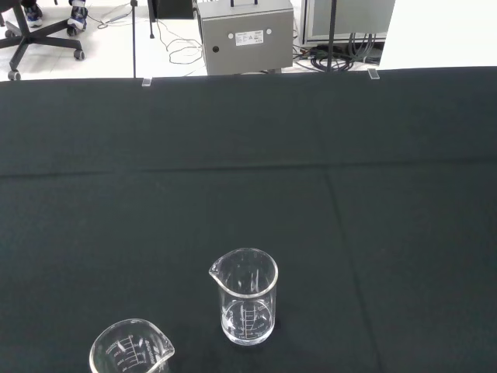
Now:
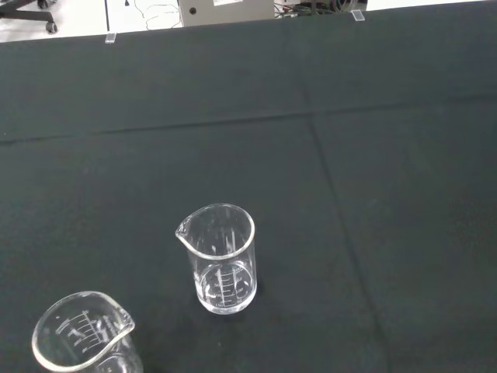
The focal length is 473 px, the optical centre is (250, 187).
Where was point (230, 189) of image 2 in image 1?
[252, 231]
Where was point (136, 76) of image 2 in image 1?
[170, 120]
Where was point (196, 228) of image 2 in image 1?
[226, 268]
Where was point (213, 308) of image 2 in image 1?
[236, 339]
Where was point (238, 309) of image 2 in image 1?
[258, 342]
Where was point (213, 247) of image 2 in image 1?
[239, 284]
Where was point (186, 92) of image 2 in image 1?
[215, 138]
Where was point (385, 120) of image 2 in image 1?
[394, 176]
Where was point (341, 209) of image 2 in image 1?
[351, 256]
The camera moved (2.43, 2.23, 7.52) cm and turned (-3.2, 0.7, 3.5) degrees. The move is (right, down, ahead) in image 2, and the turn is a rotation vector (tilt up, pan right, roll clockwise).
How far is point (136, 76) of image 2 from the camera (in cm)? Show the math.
Same point in image 1: (170, 120)
Lens distortion: small
Without the rotation = (170, 120) rotated by (3.2, -0.7, -3.5) degrees = (158, 98)
Shift in x = 158 - 136 = 22 px
Pixels from centre = 158 - 250 = -92 px
Depth = (focal length · move right - pixels from centre · move ahead) / shift = (473 · 2.43 - (-92) · 7.52) / 22 = (1149.39 - (-691.84)) / 22 = 1841.23 / 22 = 83.7 cm
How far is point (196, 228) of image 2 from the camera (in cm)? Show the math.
Same point in image 1: (226, 268)
Lens distortion: small
Without the rotation = (226, 268) rotated by (3.2, -0.7, -3.5) degrees = (225, 243)
Shift in x = 225 - 196 = 29 px
Pixels from centre = 225 - 250 = -25 px
Depth = (focal length · move right - pixels from centre · move ahead) / shift = (473 · 2.43 - (-25) · 7.52) / 29 = (1149.39 - (-188)) / 29 = 1337.39 / 29 = 46.1 cm
